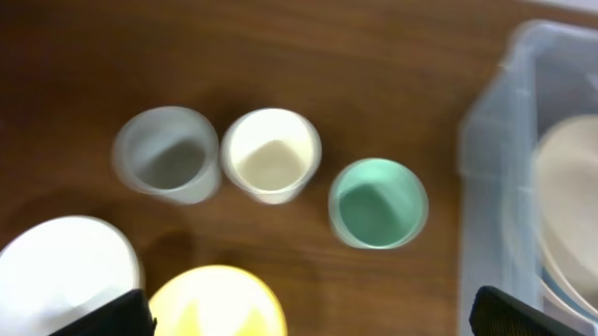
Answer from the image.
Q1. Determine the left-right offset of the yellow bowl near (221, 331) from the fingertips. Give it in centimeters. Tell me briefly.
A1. About 8.8 centimetres left.

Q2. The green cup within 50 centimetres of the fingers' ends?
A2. yep

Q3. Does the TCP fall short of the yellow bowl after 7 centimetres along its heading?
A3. yep

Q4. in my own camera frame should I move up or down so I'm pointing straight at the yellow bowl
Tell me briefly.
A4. That's a move down.

